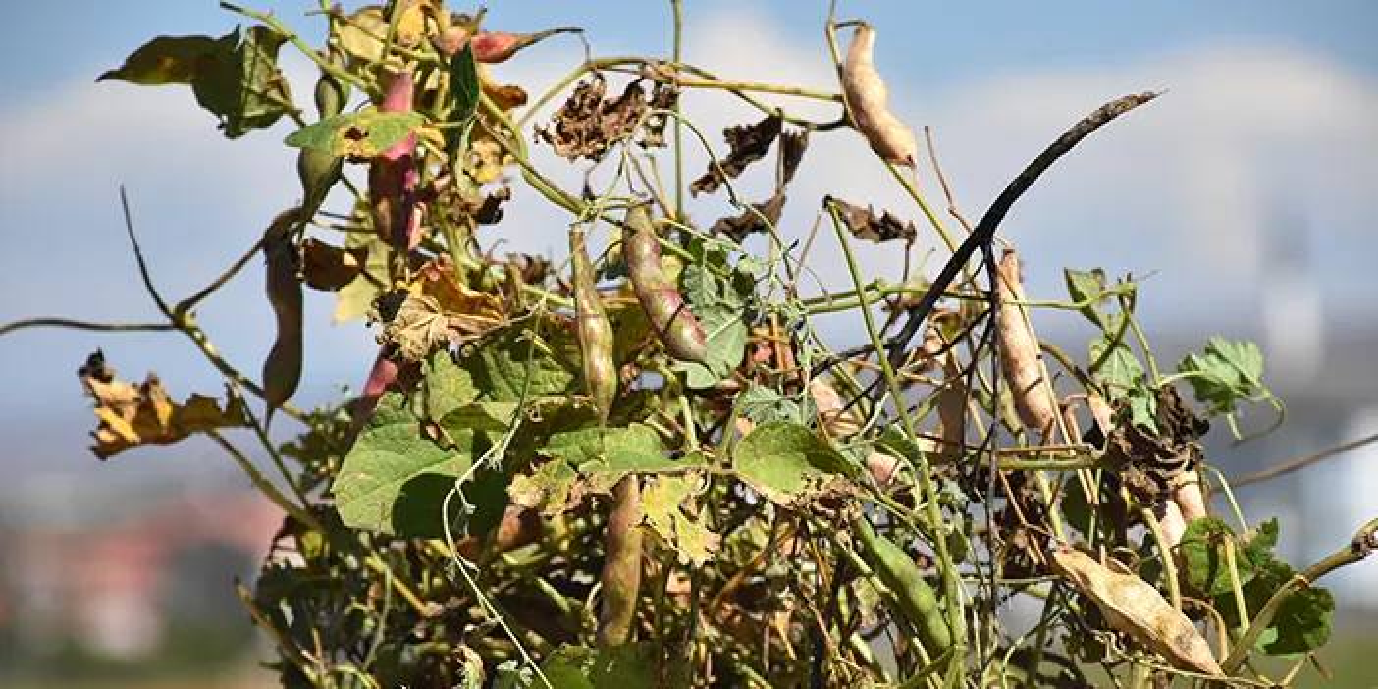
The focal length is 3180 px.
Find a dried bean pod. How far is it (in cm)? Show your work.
Position in the image: (283, 309)
Opposite edges: (281, 405), (285, 211)
Size in the image = √((285 − 281)² + (405 − 211)²) = 194 px
Real size ≈ 11.4 cm
Depth = focal length × real size / size in the image = 3180 × 11.4 / 194 = 186.9 cm
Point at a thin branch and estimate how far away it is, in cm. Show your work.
Position in the image: (1004, 209)
Opposite edges: (888, 346), (1141, 93)
Size in the image = √((1141 − 888)² + (346 − 93)²) = 358 px
Real size ≈ 17.4 cm
Depth = focal length × real size / size in the image = 3180 × 17.4 / 358 = 154.6 cm
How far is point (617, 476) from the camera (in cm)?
152.7
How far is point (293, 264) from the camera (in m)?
1.865
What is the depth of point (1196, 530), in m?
1.678
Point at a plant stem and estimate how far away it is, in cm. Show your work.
Position in the image: (923, 464)
Opposite edges: (833, 205), (958, 664)
Size in the image = √((958 − 833)² + (664 − 205)²) = 476 px
Real size ≈ 23.5 cm
Depth = focal length × real size / size in the image = 3180 × 23.5 / 476 = 157.0 cm
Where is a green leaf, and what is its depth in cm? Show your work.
Position in the image: (218, 75)
Opposite edges: (101, 75), (289, 89)
Size in the image = √((289 − 101)² + (89 − 75)²) = 189 px
Real size ≈ 11.3 cm
Depth = focal length × real size / size in the image = 3180 × 11.3 / 189 = 190.1 cm
